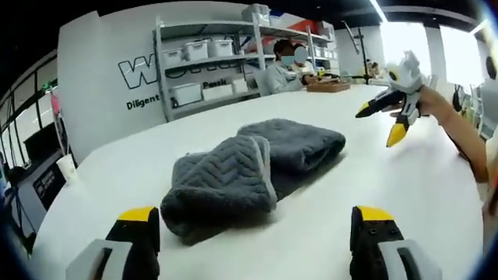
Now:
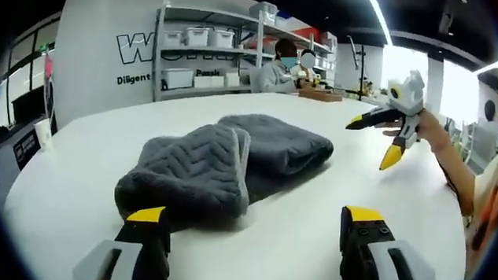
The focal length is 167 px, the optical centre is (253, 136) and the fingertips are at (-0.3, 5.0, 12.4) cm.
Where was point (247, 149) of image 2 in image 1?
[268, 154]
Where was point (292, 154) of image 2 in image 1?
[307, 152]
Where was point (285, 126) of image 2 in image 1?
[298, 126]
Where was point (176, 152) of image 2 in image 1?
[208, 167]
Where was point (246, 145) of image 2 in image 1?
[267, 151]
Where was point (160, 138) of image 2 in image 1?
[187, 157]
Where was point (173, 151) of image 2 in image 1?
[205, 166]
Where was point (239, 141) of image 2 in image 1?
[260, 148]
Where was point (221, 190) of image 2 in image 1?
[252, 192]
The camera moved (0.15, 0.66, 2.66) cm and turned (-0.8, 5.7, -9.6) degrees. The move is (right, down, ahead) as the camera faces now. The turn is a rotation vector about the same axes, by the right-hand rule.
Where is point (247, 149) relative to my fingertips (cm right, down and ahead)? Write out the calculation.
Same point in image 1: (268, 154)
Lens distortion: small
Without the rotation = (268, 154) rotated by (0.8, -5.7, 9.6) degrees = (248, 152)
Parallax in y = 152 - 149 = 3 px, too small to triangulate
Estimated depth: about 21.7 cm
Right of the camera = (x - centre x) * depth / focal length = (247 - 253) * 21.7 / 167 = -0.8 cm
Down from the camera = (y - centre y) * depth / focal length = (149 - 136) * 21.7 / 167 = 1.7 cm
From the fingertips = (right, down, depth) - fingertips = (-0.8, 1.7, 21.7) - (-0.3, 5.0, 12.4) = (-0.5, -3.3, 9.3) cm
Would closing now pinch that exact spot? no
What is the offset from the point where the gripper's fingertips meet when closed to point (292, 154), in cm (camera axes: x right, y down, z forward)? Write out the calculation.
Same point in image 1: (307, 152)
Lens distortion: small
Without the rotation = (307, 152) rotated by (0.8, -5.7, 9.6) degrees = (286, 156)
Parallax in x = 286 - 292 = -6 px, too small to triangulate
Estimated depth: about 19.8 cm
Right of the camera = (x - centre x) * depth / focal length = (292 - 253) * 19.8 / 167 = 4.6 cm
Down from the camera = (y - centre y) * depth / focal length = (154 - 136) * 19.8 / 167 = 2.1 cm
From the fingertips = (right, down, depth) - fingertips = (4.6, 2.1, 19.8) - (-0.3, 5.0, 12.4) = (4.9, -2.9, 7.4) cm
Would closing now pinch that exact spot? no
